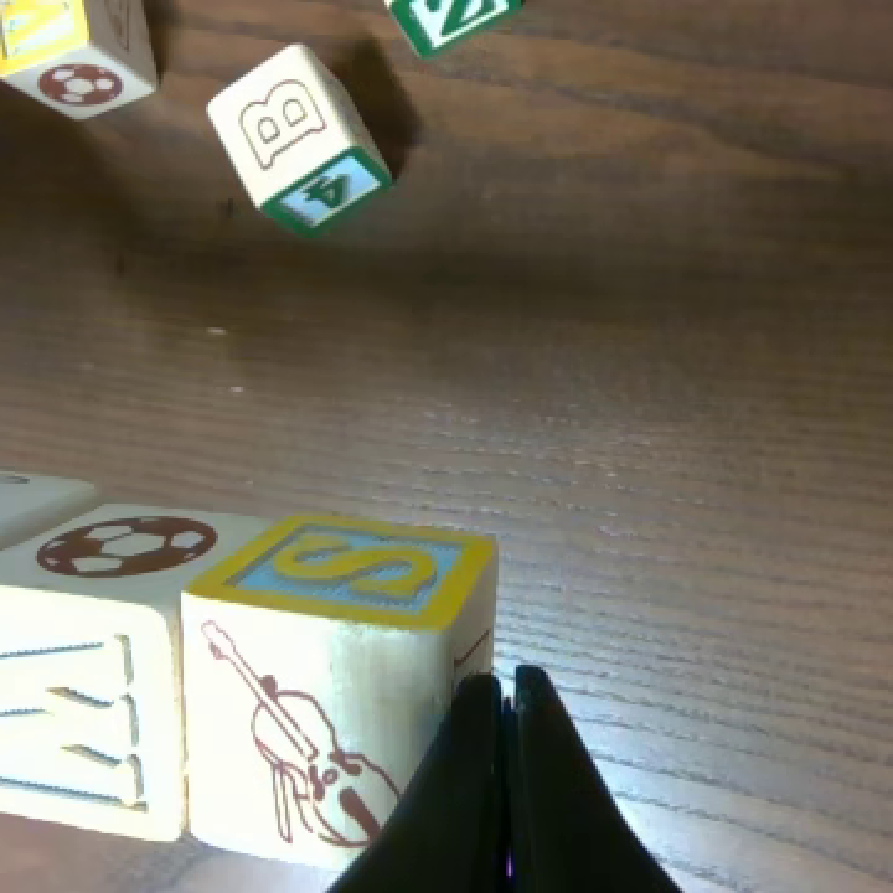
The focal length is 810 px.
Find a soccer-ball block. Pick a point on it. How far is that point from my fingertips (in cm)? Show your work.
Where the fingertips would meet: pixel (481, 739), depth ≈ 9.5 cm
Soccer-ball block: pixel (58, 611), depth ≈ 9.5 cm
Forward = object depth - fingertip depth = 9.5 - 9.5 = 0.0 cm
Right of the fingertips ≈ -5.0 cm
Down from the fingertips ≈ -1.5 cm
Total distance = √(forward² + right² + down²) = √(0.0² + (-5.0)² + (-1.5)²) = 5.2 cm
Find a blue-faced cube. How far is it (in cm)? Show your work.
Pixel: (284, 115)
Opposite edges: (253, 70), (341, 217)
Apparent span = √((341 - 253)² + (217 - 70)²) = 171 px
Actual span ≈ 4.0 cm
Depth = focal length · actual span / apparent span = 810 · 4.0 / 171 = 18.9 cm
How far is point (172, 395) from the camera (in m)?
0.230
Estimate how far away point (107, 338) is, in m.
0.235
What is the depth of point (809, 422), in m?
0.194
